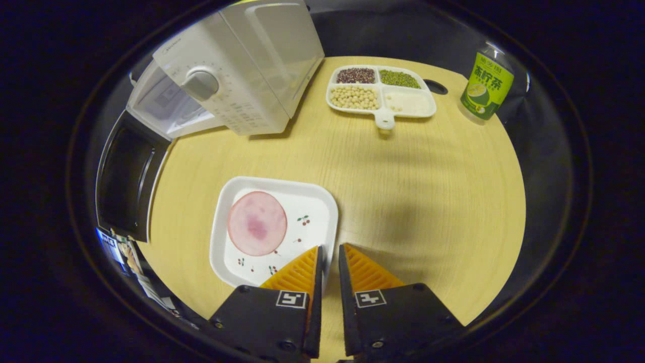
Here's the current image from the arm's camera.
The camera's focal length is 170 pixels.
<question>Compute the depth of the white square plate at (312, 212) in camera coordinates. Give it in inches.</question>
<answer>6 inches</answer>
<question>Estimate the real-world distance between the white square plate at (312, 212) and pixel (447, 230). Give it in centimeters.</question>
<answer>14 centimeters</answer>
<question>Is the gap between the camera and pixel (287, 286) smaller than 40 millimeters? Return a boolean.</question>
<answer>False</answer>
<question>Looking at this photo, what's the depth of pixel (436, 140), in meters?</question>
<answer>0.15 meters</answer>
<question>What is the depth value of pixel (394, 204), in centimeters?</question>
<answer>14 centimeters</answer>
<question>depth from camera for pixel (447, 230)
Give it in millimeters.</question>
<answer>122 millimeters</answer>
